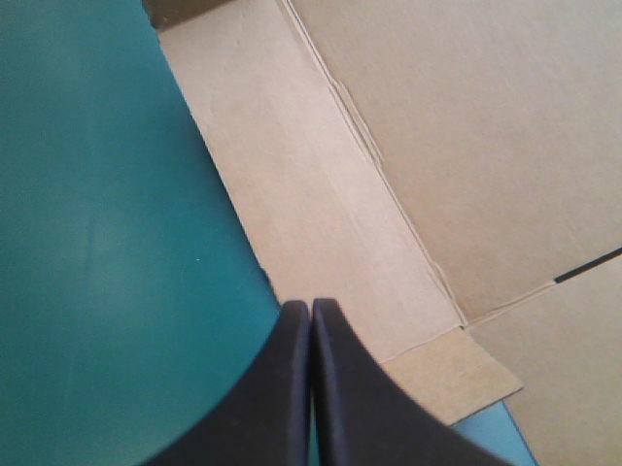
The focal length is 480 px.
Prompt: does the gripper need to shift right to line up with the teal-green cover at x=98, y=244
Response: nope

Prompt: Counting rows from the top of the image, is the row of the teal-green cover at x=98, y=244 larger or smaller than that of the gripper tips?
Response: Smaller.

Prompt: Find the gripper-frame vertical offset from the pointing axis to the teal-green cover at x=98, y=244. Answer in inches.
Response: 3.2 inches down.

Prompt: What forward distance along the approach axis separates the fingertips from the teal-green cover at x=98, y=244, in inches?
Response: 9.0 inches forward.

